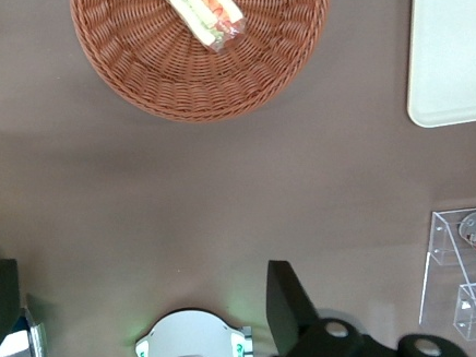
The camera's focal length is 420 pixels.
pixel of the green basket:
not in view
basket in view:
yes
